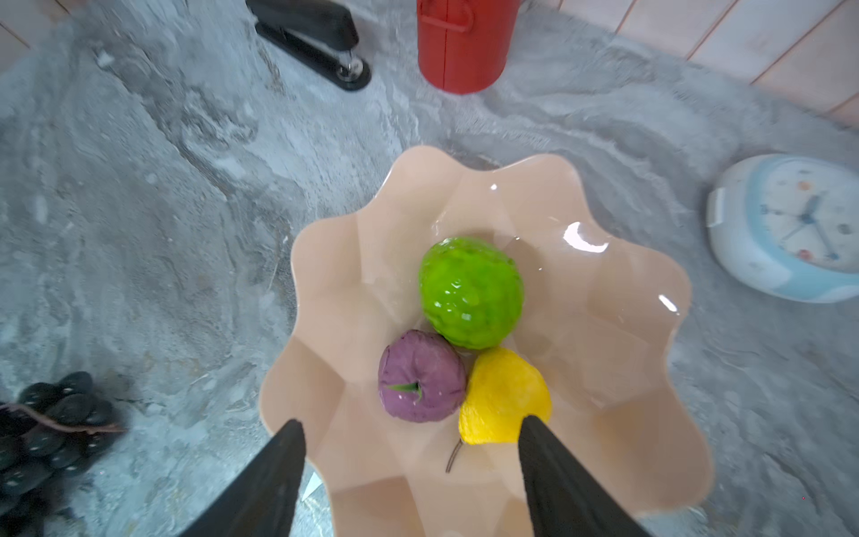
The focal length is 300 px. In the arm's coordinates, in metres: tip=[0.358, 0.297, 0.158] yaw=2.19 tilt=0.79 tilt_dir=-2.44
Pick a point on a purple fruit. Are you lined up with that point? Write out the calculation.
Purple fruit: pixel (422, 370)
Spot straight below the gripper: (418, 403)
Gap right in the image ≈ 0.002 m
Gap up in the image ≈ 0.018 m
Image right, in the arm's axes = (cos(yaw), sin(yaw)) = (cos(2.19), sin(2.19)) = (-0.580, 0.814)
Image up, in the arm's axes = (-sin(yaw), cos(yaw)) = (-0.814, -0.580)
Move = gap right × image right + gap up × image up = 0.002 × (-0.580, 0.814) + 0.018 × (-0.814, -0.580) = (-0.016, -0.009) m
Target = tip + move = (0.358, 0.297) + (-0.016, -0.009) = (0.342, 0.288) m
Length of the move = √((-0.016)² + (-0.009)²) = 0.018 m
Lined up (within 0.02 m)? 0.018 < 0.02, so yes
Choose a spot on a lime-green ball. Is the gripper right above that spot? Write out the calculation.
Lime-green ball: pixel (472, 291)
Spot straight below the gripper: (418, 403)
Gap right in the image ≈ 0.033 m
Gap up in the image ≈ 0.058 m
Image right, in the arm's axes = (cos(yaw), sin(yaw)) = (cos(2.19), sin(2.19)) = (-0.580, 0.814)
Image up, in the arm's axes = (-sin(yaw), cos(yaw)) = (-0.814, -0.580)
Move = gap right × image right + gap up × image up = 0.033 × (-0.580, 0.814) + 0.058 × (-0.814, -0.580) = (-0.066, -0.007) m
Target = tip + move = (0.358, 0.297) + (-0.066, -0.007) = (0.292, 0.290) m
Length of the move = √((-0.066)² + (-0.007)²) = 0.066 m
Lined up (within 0.02 m)? 0.066 ≥ 0.02, so no
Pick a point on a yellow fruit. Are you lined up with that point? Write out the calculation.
Yellow fruit: pixel (508, 390)
Spot straight below the gripper: (418, 403)
Gap right in the image ≈ 0.053 m
Gap up in the image ≈ 0.007 m
Image right, in the arm's axes = (cos(yaw), sin(yaw)) = (cos(2.19), sin(2.19)) = (-0.580, 0.814)
Image up, in the arm's axes = (-sin(yaw), cos(yaw)) = (-0.814, -0.580)
Move = gap right × image right + gap up × image up = 0.053 × (-0.580, 0.814) + 0.007 × (-0.814, -0.580) = (-0.036, 0.039) m
Target = tip + move = (0.358, 0.297) + (-0.036, 0.039) = (0.322, 0.336) m
Length of the move = √((-0.036)² + 0.039²) = 0.053 m
Lined up (within 0.02 m)? 0.053 ≥ 0.02, so no
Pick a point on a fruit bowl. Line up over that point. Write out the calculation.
Fruit bowl: pixel (606, 291)
Spot straight below the gripper: (418, 403)
Gap right in the image ≈ 0.125 m
Gap up in the image ≈ 0.064 m
Image right, in the arm's axes = (cos(yaw), sin(yaw)) = (cos(2.19), sin(2.19)) = (-0.580, 0.814)
Image up, in the arm's axes = (-sin(yaw), cos(yaw)) = (-0.814, -0.580)
Move = gap right × image right + gap up × image up = 0.125 × (-0.580, 0.814) + 0.064 × (-0.814, -0.580) = (-0.125, 0.065) m
Target = tip + move = (0.358, 0.297) + (-0.125, 0.065) = (0.233, 0.362) m
Length of the move = √((-0.125)² + 0.065²) = 0.141 m
Already lined up (within 0.02 m)? 0.141 ≥ 0.02, so no
